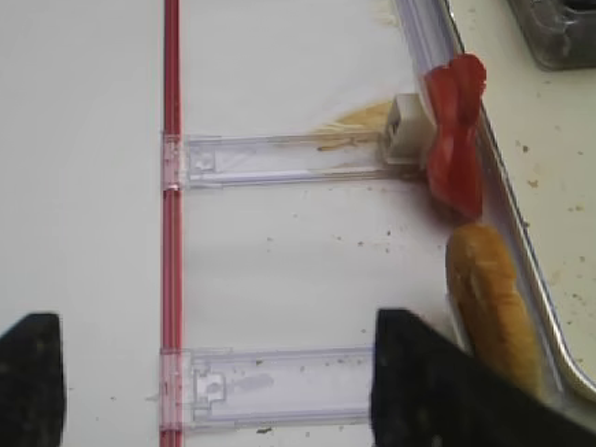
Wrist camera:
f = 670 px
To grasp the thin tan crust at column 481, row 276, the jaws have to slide right.
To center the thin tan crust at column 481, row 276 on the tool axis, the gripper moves 0.105 meters to the right and 0.053 meters down.
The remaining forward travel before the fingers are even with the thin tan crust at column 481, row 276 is 0.131 meters.
